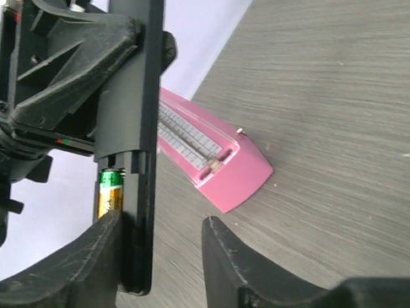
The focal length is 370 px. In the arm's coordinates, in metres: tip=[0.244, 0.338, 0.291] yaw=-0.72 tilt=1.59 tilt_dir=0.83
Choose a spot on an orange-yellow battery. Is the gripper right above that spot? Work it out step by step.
Orange-yellow battery: at (110, 193)
Spot straight below the gripper: (161, 222)
Error right in the image: about -0.011 m
Error up in the image: about 0.011 m
Image right, in the arm's axes = (cos(yaw), sin(yaw)) = (cos(-0.72), sin(-0.72)) = (0.752, -0.659)
Image up, in the arm's axes = (-sin(yaw), cos(yaw)) = (0.659, 0.752)
Move = error right * image right + error up * image up = -0.011 * (0.752, -0.659) + 0.011 * (0.659, 0.752) = (-0.001, 0.016) m
Target = tip + move = (0.244, 0.338) + (-0.001, 0.016) = (0.243, 0.354) m
Length of the move = sqrt((-0.001)^2 + 0.016^2) = 0.016 m
Lined up (within 0.02 m)? 0.016 < 0.02, so yes
